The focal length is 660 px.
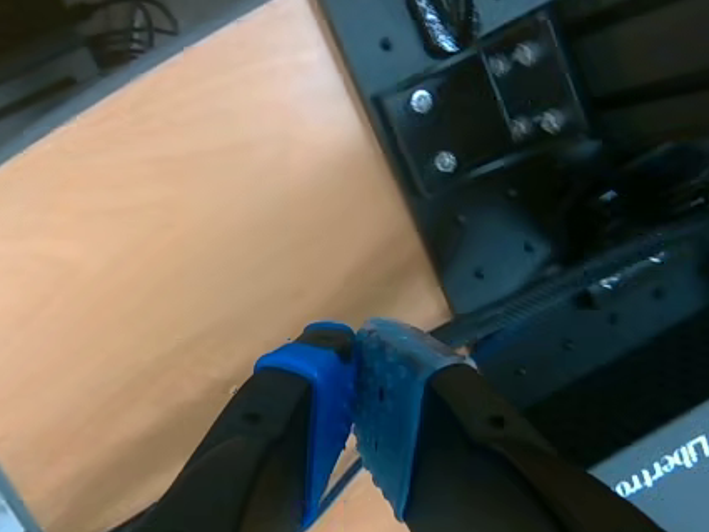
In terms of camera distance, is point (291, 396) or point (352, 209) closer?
point (291, 396)

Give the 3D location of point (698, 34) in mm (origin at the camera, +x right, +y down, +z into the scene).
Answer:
(106, -72, 220)

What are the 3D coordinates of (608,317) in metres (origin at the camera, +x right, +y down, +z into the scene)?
(0.136, 0.029, 0.366)

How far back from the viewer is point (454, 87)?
31.9 centimetres

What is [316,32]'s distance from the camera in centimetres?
31.9

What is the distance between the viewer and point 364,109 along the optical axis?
1.077 feet

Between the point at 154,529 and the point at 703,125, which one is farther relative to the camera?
the point at 703,125

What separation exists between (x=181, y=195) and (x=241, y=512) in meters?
0.256

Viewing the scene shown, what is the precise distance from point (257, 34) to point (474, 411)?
0.262 meters

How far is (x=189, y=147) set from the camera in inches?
12.08

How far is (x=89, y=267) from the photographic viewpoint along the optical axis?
29.9cm

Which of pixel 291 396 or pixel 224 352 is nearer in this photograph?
pixel 291 396

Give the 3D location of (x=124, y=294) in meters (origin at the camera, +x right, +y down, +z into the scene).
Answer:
(-0.110, 0.013, 0.304)

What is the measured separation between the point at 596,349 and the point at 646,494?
8.8cm

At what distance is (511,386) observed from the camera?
0.357m

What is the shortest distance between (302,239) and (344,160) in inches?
1.70

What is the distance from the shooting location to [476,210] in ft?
1.120

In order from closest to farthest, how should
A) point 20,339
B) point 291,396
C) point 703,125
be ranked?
1. point 291,396
2. point 703,125
3. point 20,339

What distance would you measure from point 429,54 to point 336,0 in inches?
1.99

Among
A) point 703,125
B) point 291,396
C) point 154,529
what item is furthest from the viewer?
point 703,125

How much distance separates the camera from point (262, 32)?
1.023ft

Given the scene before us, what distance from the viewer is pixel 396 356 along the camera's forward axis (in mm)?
109

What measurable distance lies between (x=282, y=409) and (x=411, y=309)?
0.254 m
